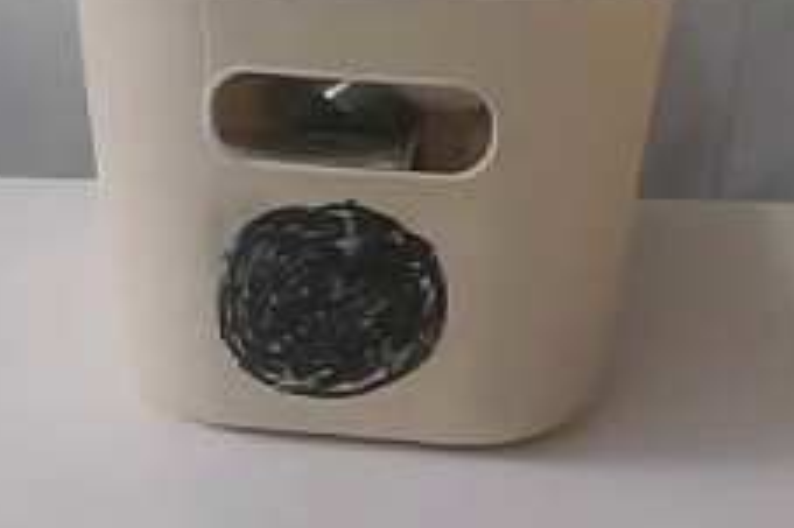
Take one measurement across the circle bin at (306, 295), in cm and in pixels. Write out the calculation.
Physical size: about 18.5 cm
Edge pixels: (91, 104), (646, 139)
Size in pixels = sqrt((646 - 91)^2 + (139 - 104)^2) = 556 px
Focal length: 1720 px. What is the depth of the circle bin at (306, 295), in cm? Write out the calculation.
Distance from the camera = focal length * physical size / size in pixels = 1720 * 18.5 / 556 = 57.2 cm
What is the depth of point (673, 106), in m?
0.856
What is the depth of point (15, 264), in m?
0.729
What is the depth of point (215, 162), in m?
0.558
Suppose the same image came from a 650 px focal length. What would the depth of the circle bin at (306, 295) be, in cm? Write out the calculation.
Distance from the camera = focal length * physical size / size in pixels = 650 * 18.5 / 556 = 21.6 cm
